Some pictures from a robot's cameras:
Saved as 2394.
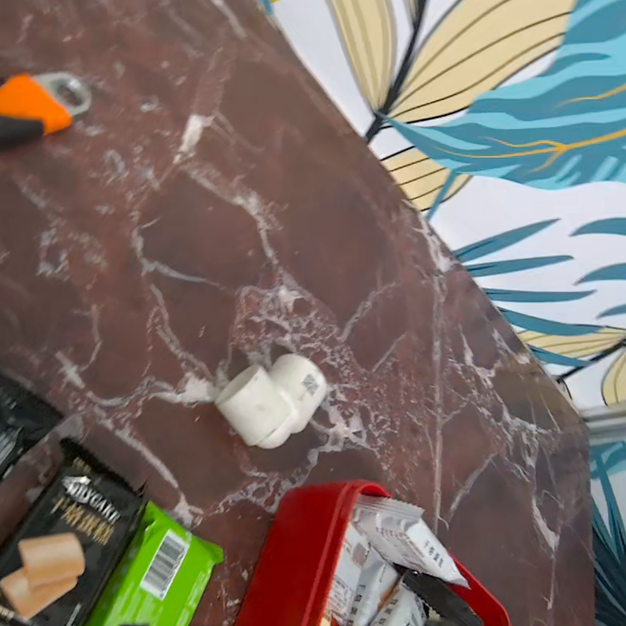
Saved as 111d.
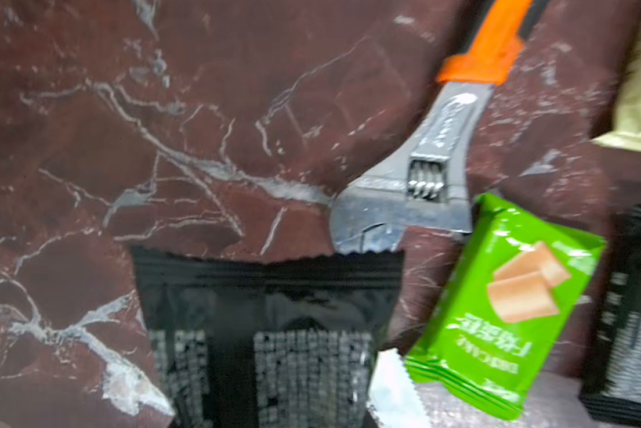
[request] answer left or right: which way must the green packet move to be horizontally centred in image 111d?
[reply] Left.
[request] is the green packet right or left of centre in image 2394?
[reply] Left.
